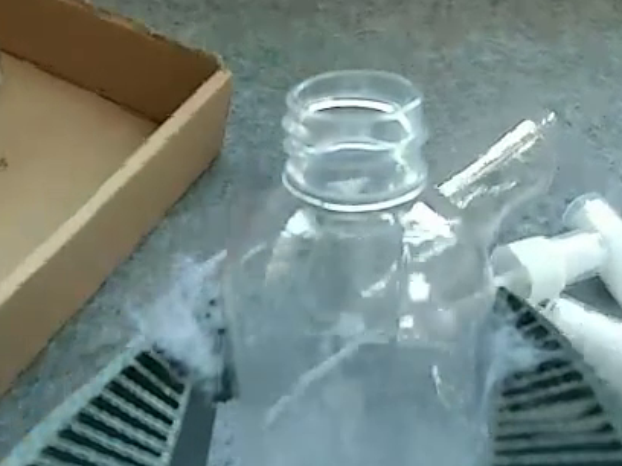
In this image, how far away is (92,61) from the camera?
0.288 m

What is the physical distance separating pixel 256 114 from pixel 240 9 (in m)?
0.087

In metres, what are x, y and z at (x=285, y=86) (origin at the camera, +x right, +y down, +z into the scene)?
(-0.012, -0.070, 0.327)

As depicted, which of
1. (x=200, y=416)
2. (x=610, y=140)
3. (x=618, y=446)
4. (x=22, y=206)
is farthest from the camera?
(x=610, y=140)

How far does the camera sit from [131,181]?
8.58 inches

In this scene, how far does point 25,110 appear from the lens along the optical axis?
0.286 meters

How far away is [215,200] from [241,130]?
0.145 ft

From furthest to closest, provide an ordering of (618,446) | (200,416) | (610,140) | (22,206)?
(610,140), (22,206), (200,416), (618,446)

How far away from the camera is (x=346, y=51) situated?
0.353 metres

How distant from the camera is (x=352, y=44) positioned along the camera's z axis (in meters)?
0.357

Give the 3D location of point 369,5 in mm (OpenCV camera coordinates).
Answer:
(33, -128, 385)

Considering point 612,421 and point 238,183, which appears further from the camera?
point 238,183

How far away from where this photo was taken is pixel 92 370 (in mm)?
216

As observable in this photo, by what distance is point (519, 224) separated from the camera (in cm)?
29.0

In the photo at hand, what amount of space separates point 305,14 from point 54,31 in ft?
0.457

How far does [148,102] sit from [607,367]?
0.202 m

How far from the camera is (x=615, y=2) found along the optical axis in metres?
0.429

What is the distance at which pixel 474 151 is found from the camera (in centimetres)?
31.6

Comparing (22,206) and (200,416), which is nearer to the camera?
(200,416)

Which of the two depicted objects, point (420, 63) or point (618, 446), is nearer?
point (618, 446)

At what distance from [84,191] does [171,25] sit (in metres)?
0.124

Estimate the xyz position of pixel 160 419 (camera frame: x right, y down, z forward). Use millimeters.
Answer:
(-23, 28, 103)

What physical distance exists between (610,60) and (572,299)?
0.588 ft
